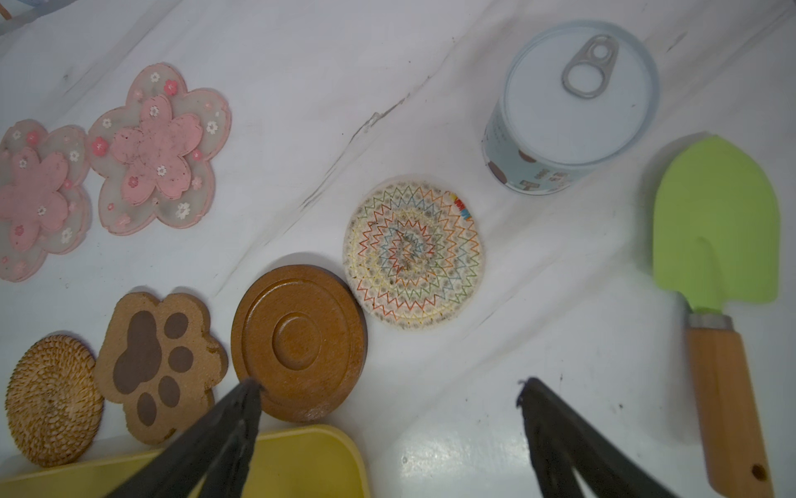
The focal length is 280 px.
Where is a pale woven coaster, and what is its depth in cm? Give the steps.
Location: (413, 262)
Opposite edges: (344, 268), (478, 239)
Size in pixels = sqrt((478 - 344)^2 + (268 - 239)^2) = 137 px
True size ≈ 10.2 cm
Distance from the camera = focal length * true size / size in pixels = 280 * 10.2 / 137 = 20.8 cm
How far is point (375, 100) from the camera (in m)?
0.227
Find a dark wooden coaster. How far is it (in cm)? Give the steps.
Location: (299, 330)
Opposite edges: (254, 282), (344, 399)
Size in pixels = sqrt((344 - 254)^2 + (399 - 282)^2) = 148 px
True size ≈ 10.7 cm
Distance from the camera = focal length * true size / size in pixels = 280 * 10.7 / 148 = 20.2 cm
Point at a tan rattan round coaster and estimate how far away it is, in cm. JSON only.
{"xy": [70, 396], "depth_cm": 25.1}
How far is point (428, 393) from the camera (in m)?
0.202
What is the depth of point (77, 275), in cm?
26.6
